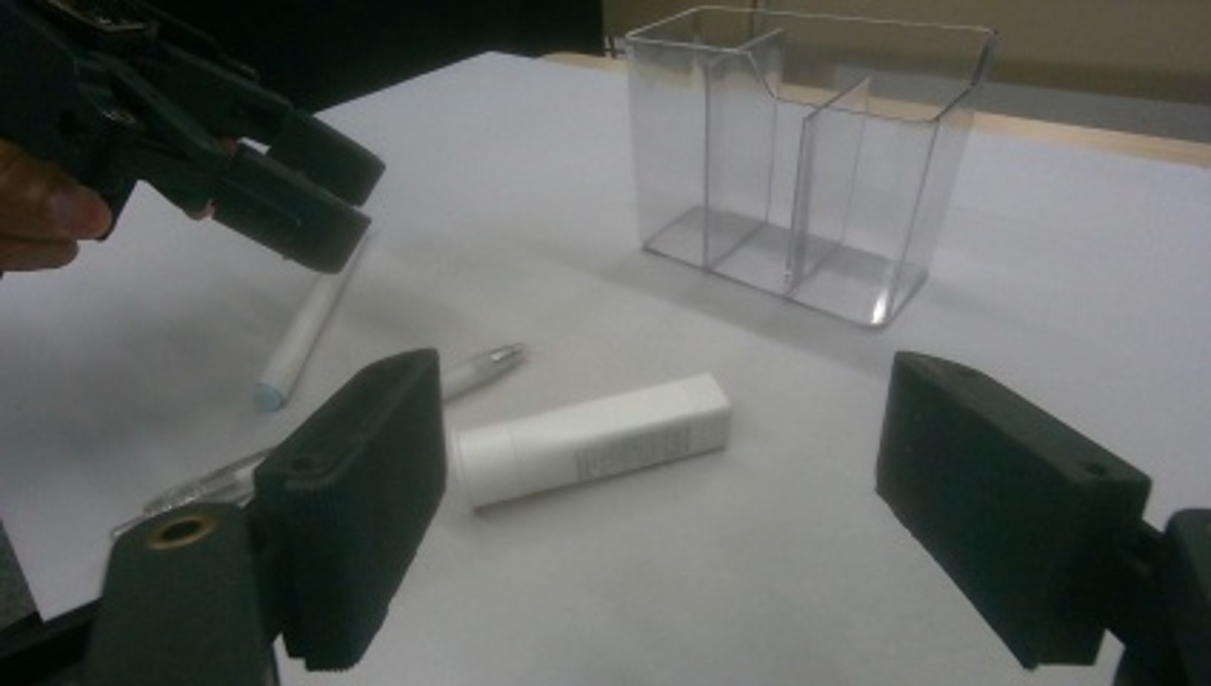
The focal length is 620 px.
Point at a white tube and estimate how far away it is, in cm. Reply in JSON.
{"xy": [615, 435], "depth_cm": 19.4}
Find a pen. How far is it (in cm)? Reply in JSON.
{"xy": [224, 487], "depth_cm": 21.4}
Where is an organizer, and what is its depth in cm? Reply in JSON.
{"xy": [801, 110], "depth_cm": 22.2}
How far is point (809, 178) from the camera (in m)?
0.234
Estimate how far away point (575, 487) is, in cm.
20.5
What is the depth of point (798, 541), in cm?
18.3
